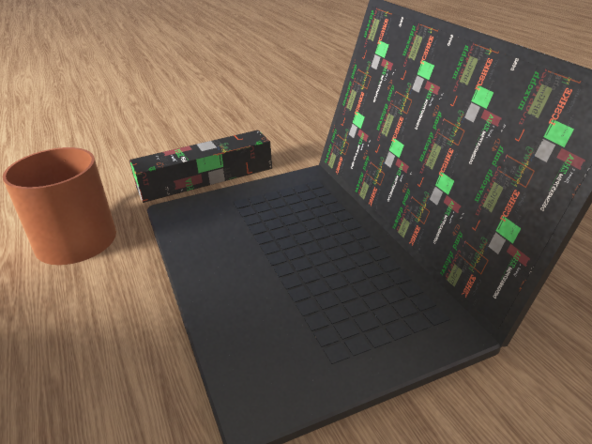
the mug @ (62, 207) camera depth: 49.4cm.
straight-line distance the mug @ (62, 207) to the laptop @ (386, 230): 32.8cm.
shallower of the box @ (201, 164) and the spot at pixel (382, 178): The spot at pixel (382, 178).
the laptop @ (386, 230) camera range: 53.6cm.
